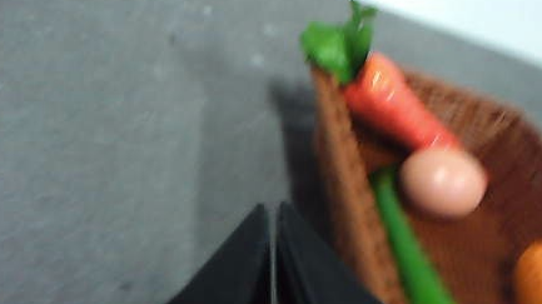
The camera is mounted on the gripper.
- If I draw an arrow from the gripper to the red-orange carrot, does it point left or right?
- Right.
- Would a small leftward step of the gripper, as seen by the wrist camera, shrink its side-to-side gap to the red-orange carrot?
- No.
